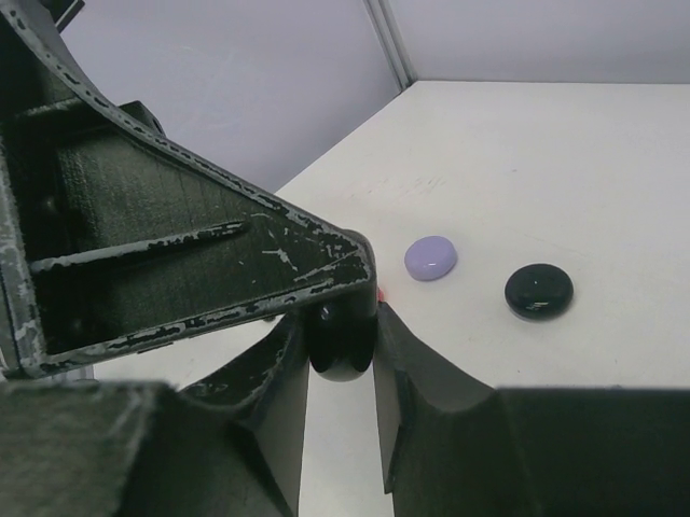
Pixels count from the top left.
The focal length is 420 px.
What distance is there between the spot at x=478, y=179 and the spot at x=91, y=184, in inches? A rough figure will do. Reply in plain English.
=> The distance from the spot at x=478, y=179 to the spot at x=91, y=184 is 17 in.
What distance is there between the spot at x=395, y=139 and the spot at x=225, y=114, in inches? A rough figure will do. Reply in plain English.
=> The distance from the spot at x=395, y=139 to the spot at x=225, y=114 is 11 in.
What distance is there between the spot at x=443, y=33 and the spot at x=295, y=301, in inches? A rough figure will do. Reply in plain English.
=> The distance from the spot at x=443, y=33 to the spot at x=295, y=301 is 28 in.
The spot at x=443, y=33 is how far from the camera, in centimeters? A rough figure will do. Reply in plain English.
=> The camera is separated from the spot at x=443, y=33 by 68 cm.
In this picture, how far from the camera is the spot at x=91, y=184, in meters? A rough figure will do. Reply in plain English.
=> The spot at x=91, y=184 lies at roughly 0.11 m from the camera.
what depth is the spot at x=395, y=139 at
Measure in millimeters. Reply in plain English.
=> The estimated depth of the spot at x=395, y=139 from the camera is 642 mm.
